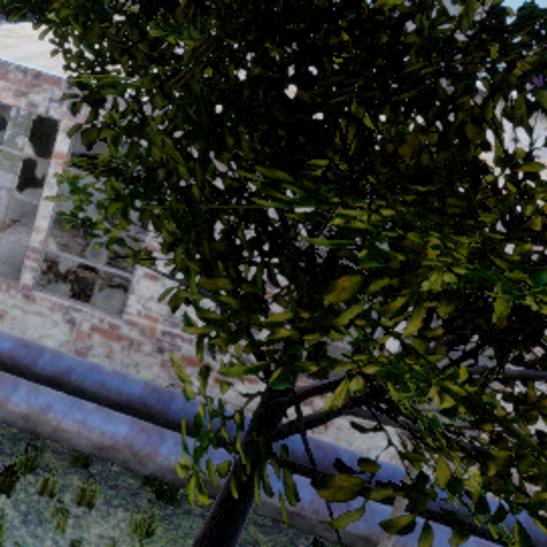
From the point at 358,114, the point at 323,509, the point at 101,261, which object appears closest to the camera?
the point at 358,114

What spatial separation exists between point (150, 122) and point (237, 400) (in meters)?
8.23

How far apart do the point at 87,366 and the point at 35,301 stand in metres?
2.61

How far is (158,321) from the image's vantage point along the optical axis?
11.6m

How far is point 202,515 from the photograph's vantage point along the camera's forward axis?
9748 mm

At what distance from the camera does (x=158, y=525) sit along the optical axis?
8.94 meters

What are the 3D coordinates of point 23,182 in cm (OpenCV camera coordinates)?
(-718, -256, 1752)

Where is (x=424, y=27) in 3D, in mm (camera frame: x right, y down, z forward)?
(723, -1202, 3118)

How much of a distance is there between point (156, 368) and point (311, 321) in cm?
785

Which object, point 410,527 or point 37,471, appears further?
point 37,471

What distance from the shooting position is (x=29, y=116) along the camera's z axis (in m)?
30.5

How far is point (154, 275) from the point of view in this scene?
1134cm

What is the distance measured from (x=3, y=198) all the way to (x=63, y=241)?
11.6ft

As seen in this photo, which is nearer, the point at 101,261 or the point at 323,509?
the point at 323,509

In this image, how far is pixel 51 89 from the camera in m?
10.3

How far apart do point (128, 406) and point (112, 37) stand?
22.2 feet

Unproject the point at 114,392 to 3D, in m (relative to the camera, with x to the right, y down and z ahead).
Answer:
(-2.31, 1.61, 9.44)

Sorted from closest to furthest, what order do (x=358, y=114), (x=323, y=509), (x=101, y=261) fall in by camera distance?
(x=358, y=114) < (x=323, y=509) < (x=101, y=261)

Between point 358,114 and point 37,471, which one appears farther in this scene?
point 37,471

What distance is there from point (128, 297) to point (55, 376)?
99.5 inches

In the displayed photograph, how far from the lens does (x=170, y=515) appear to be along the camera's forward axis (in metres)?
9.48

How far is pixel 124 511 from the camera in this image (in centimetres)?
918

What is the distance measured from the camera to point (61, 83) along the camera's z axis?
33.6 ft
